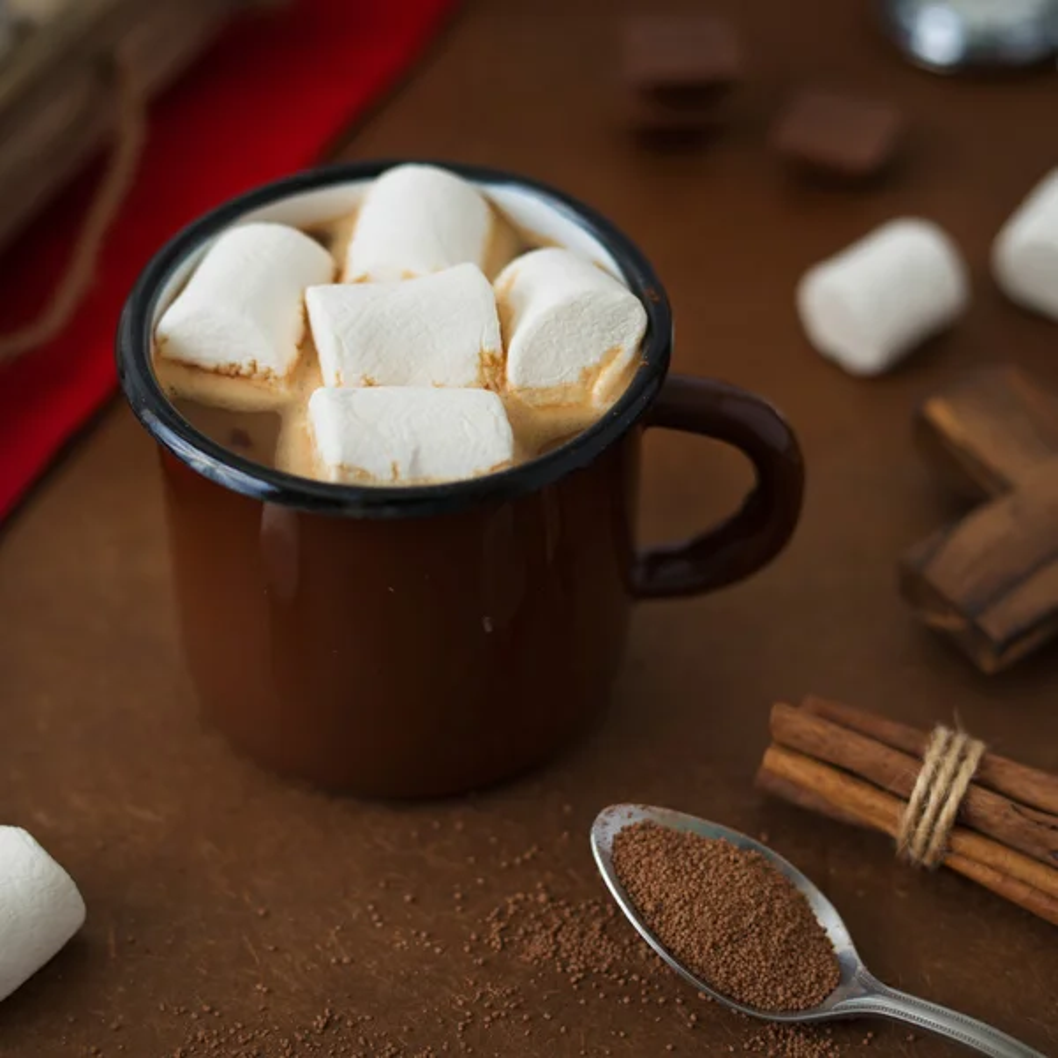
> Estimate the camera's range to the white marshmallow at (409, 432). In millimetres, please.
It's roughly 390 millimetres from the lens.
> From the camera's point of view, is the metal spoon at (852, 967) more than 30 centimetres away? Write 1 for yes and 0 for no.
1
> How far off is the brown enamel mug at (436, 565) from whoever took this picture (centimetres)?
Maybe 39.7 centimetres.
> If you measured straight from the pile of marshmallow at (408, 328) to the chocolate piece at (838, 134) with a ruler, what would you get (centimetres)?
Approximately 19.3 centimetres.
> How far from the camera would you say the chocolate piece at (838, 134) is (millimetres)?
It's roughly 568 millimetres from the lens.
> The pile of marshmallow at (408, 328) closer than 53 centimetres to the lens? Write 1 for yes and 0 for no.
1
